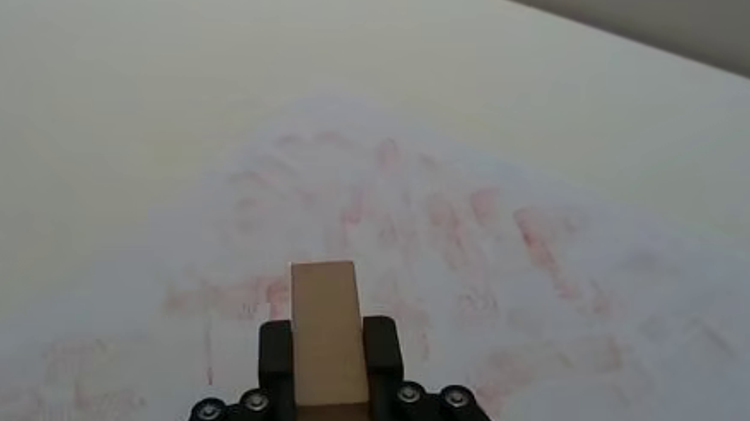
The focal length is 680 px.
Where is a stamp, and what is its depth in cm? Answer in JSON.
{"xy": [327, 358], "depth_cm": 16.0}
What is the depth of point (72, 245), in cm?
23.4
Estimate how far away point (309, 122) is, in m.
0.295
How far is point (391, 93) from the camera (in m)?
0.314
